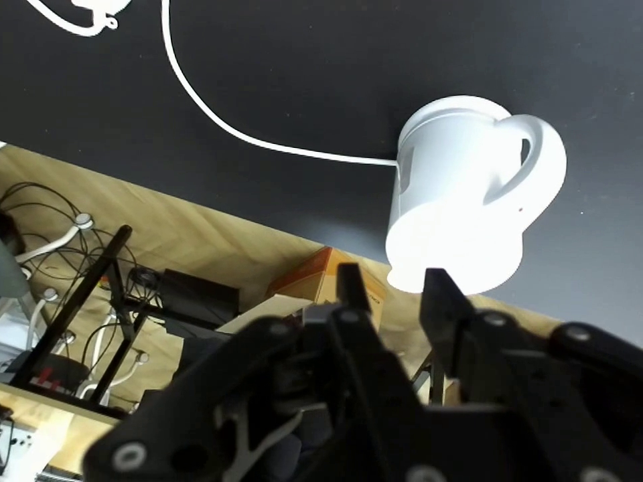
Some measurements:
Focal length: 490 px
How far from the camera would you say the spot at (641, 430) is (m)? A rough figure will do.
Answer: 0.1 m
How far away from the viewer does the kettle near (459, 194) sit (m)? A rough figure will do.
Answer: 0.4 m
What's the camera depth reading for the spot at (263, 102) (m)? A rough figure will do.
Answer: 0.6 m
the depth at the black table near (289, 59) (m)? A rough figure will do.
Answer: 0.6 m
